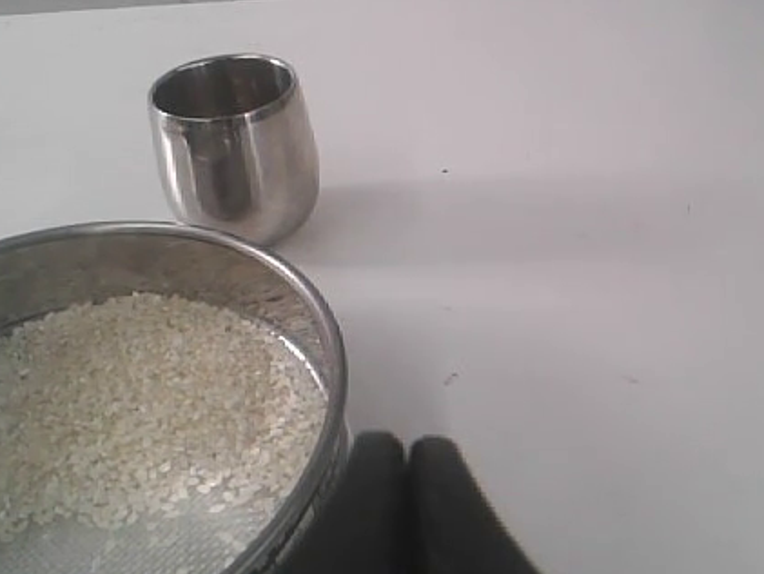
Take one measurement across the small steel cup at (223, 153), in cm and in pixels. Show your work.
True span ≈ 7.0 cm
Edges: (160, 165), (312, 138)
Span in pixels = sqrt((312 - 160)^2 + (165 - 138)^2) = 154 px
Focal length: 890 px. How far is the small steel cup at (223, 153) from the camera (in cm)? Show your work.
Distance from the camera = focal length * true span / span in pixels = 890 * 7.0 / 154 = 40.5 cm
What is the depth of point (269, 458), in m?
0.31
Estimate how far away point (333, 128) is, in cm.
53.5
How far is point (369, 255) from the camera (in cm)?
42.9
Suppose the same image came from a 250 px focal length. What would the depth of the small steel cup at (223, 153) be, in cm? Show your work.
Distance from the camera = focal length * true span / span in pixels = 250 * 7.0 / 154 = 11.4 cm
